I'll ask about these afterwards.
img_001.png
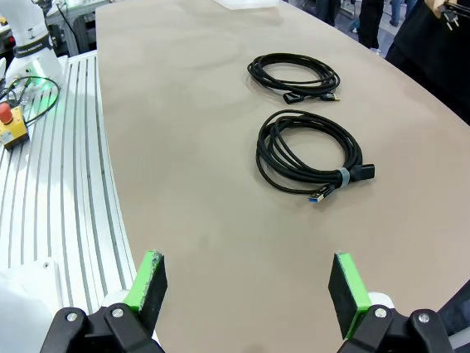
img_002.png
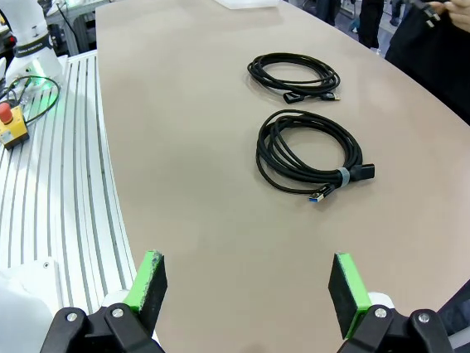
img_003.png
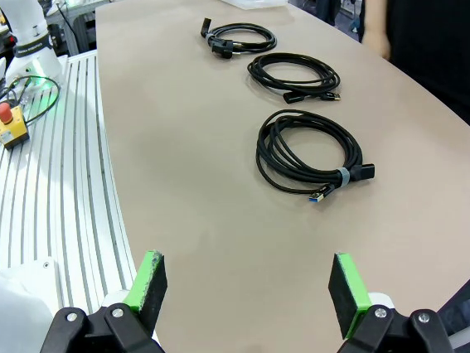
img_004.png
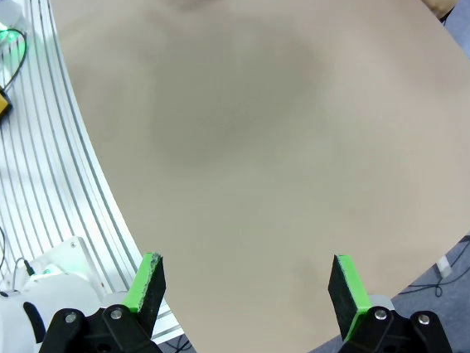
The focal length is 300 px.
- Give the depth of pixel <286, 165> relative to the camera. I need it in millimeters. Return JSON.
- {"estimate_mm": 360}
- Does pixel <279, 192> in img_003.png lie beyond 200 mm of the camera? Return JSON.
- {"estimate": true}
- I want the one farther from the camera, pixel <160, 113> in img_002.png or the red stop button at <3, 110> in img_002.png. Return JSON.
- {"estimate": "red stop button at <3, 110> in img_002.png"}
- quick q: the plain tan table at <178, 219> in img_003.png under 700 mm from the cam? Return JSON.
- {"estimate": true}
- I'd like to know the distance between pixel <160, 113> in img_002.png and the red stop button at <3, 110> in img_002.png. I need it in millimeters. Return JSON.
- {"estimate_mm": 441}
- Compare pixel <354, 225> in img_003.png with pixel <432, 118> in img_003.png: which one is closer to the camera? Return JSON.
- {"estimate": "pixel <354, 225> in img_003.png"}
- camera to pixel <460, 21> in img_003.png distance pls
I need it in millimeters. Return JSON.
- {"estimate_mm": 466}
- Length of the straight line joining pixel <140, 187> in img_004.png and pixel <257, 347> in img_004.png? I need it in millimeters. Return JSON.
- {"estimate_mm": 245}
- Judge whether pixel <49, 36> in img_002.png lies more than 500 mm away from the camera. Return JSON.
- {"estimate": true}
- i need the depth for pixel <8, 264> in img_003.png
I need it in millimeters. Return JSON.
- {"estimate_mm": 403}
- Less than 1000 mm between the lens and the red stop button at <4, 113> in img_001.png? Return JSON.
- {"estimate": true}
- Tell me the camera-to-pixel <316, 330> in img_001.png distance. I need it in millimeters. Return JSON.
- {"estimate_mm": 231}
